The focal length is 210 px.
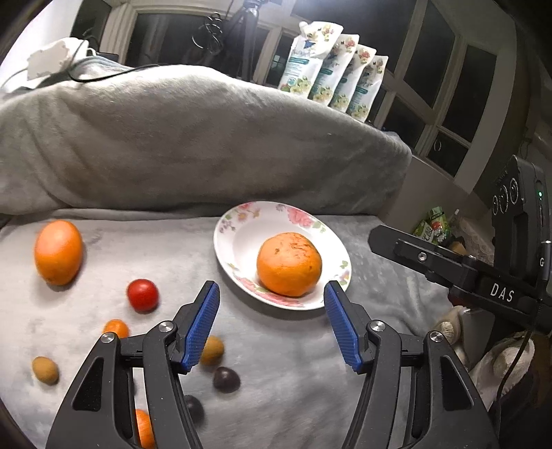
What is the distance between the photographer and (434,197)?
0.592 m

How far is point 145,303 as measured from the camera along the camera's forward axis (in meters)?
0.161

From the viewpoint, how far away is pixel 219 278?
23.0 cm

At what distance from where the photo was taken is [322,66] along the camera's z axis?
38.9 centimetres

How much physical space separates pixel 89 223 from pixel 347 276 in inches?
14.00

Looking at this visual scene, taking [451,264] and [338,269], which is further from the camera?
[338,269]

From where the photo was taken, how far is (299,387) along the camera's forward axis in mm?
154

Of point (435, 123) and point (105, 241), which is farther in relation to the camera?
point (435, 123)

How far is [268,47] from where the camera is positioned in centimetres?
72.0

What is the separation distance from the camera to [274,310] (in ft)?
0.716

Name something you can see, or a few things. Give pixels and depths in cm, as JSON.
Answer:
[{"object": "big orange", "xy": [289, 264], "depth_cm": 20.1}, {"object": "red tomato", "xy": [142, 294], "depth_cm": 16.0}, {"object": "white flowered plate", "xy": [238, 242], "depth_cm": 26.5}, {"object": "rolled grey blanket", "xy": [193, 138], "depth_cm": 21.6}, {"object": "small orange fruit", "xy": [116, 328], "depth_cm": 13.0}]

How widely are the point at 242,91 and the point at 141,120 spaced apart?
0.397 feet

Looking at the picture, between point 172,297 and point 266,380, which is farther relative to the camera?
point 172,297

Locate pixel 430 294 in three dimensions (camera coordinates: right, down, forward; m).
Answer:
(0.290, 0.119, 0.296)

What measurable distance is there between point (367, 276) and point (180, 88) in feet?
1.182

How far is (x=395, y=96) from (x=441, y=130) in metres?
0.705

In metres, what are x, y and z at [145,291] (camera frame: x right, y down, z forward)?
(-0.116, 0.056, 0.163)

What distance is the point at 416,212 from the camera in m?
0.604
